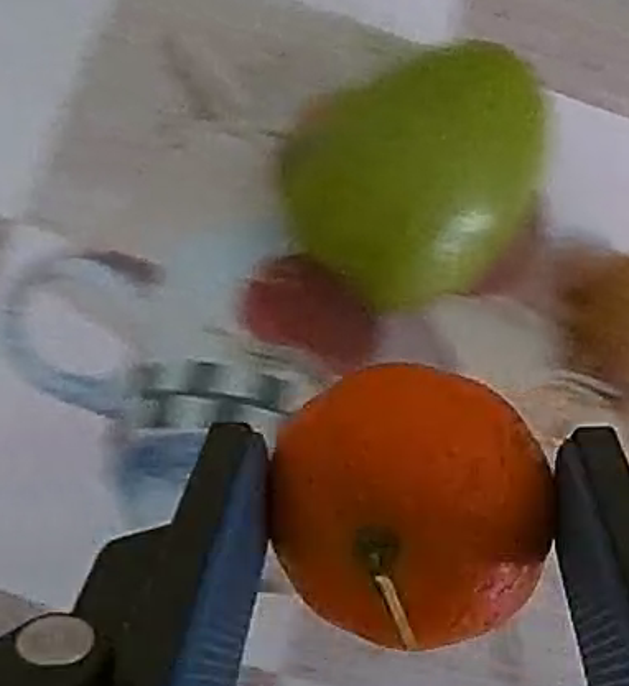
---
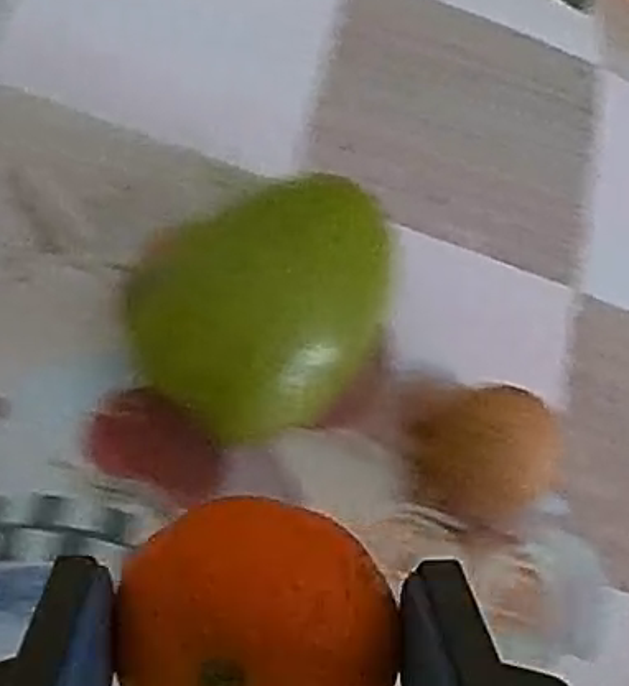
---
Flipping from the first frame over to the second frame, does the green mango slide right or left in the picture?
Left.

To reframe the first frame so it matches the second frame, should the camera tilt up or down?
Up.

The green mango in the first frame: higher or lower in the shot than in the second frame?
Higher.

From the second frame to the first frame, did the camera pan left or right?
Left.

